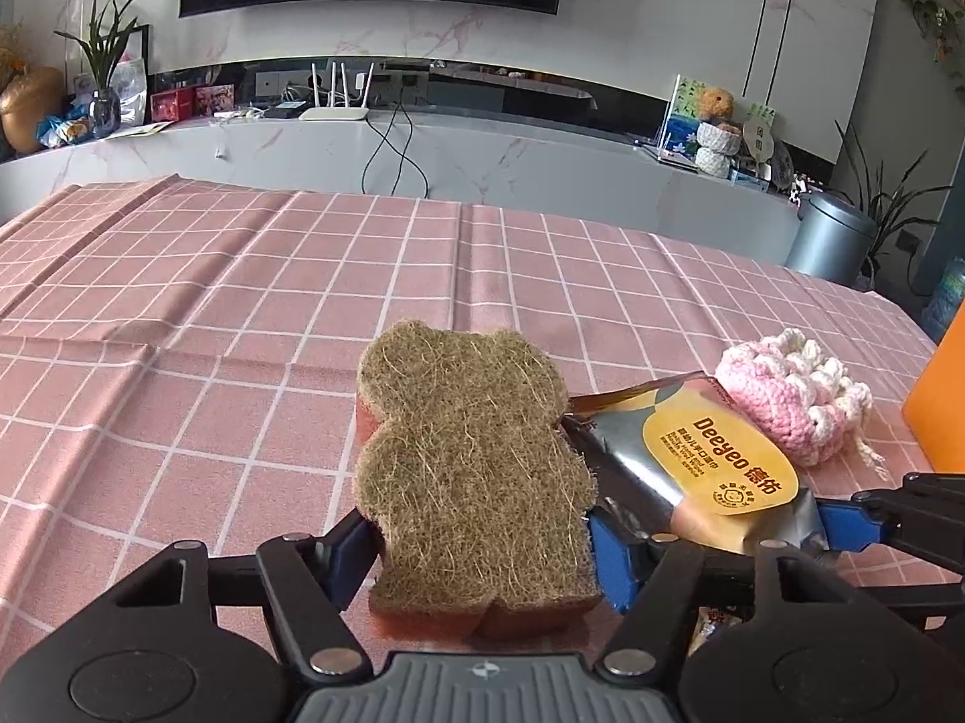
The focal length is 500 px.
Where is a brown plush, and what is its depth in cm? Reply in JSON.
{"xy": [469, 480], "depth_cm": 13.7}
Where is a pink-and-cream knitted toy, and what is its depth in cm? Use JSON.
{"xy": [800, 395], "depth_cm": 22.2}
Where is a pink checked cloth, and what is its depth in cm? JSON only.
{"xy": [153, 350], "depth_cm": 22.2}
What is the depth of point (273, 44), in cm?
122.9
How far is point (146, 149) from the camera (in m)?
1.178
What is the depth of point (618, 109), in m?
1.408
